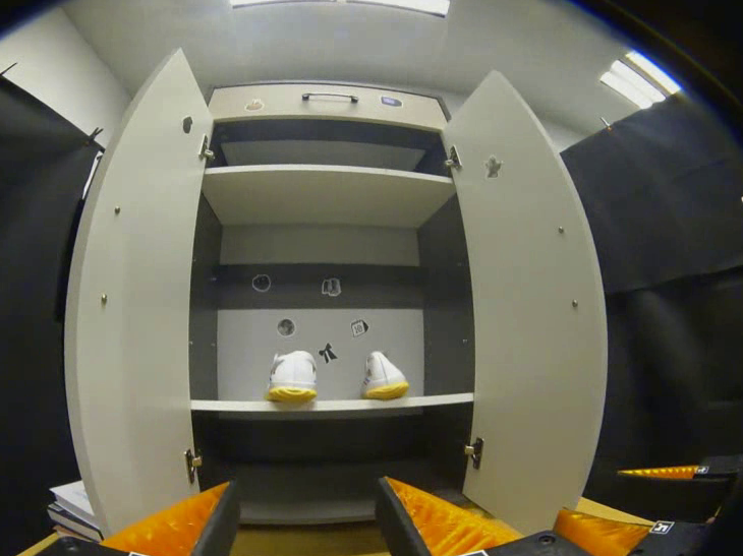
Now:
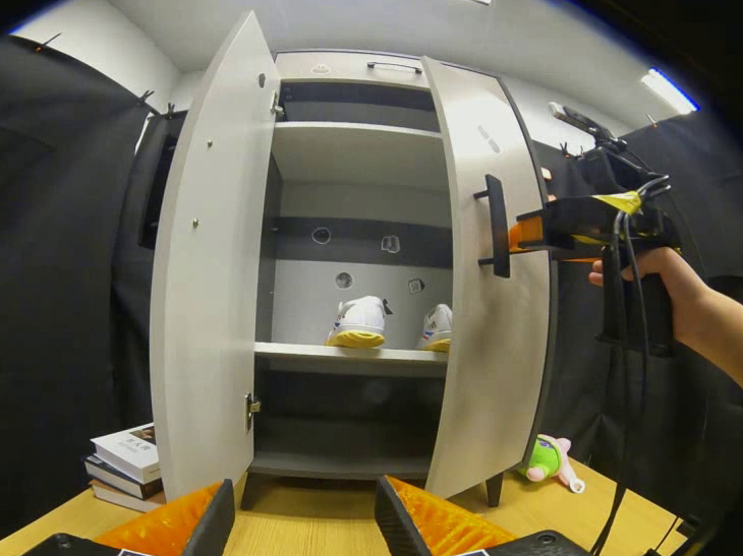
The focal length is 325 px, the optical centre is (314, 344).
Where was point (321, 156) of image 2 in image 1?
[256, 199]
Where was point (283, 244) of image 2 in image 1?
[224, 294]
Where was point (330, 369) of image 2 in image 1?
[277, 417]
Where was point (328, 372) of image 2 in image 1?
[278, 419]
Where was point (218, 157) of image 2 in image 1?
[132, 217]
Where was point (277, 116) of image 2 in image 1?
[207, 161]
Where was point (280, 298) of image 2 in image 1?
[223, 349]
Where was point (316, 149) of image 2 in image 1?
[251, 192]
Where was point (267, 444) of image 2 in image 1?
hidden
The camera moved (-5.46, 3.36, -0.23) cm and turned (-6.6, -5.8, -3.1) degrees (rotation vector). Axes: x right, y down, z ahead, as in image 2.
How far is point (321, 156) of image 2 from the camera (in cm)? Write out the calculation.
Match in image 1: (256, 199)
Lens distortion: too large to triangulate
Depth by eye ≈ 57.7 cm
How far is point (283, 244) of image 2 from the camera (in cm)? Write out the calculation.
Match in image 1: (224, 294)
Lens distortion: too large to triangulate
Depth by eye ≈ 70.8 cm
